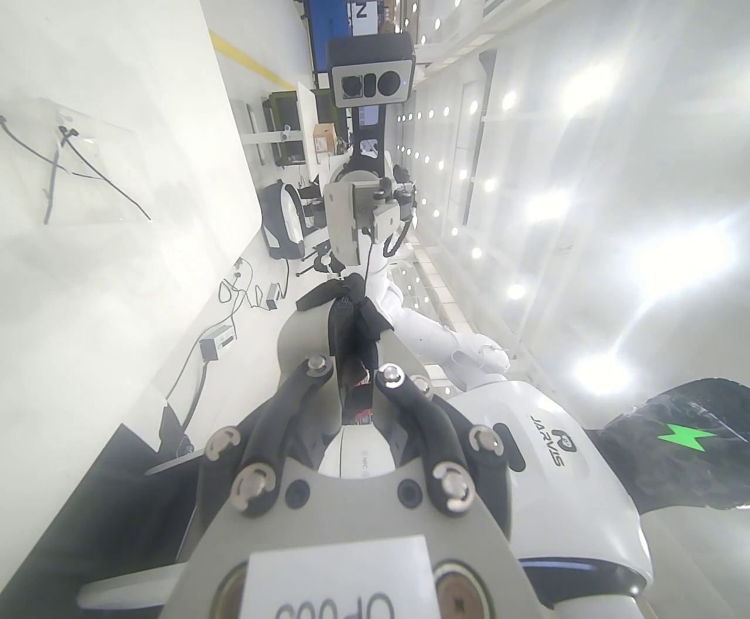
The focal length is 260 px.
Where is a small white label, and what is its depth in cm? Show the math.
Position in the image: (381, 579)
Edge pixels: (246, 577), (432, 577)
Span in pixels = 432 - 246 = 186 px
Actual span ≈ 3.2 cm
Depth = focal length × actual span / span in pixels = 260 × 3.2 / 186 = 4.5 cm
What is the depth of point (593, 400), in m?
3.758
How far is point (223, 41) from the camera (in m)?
2.045
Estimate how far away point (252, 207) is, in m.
0.689
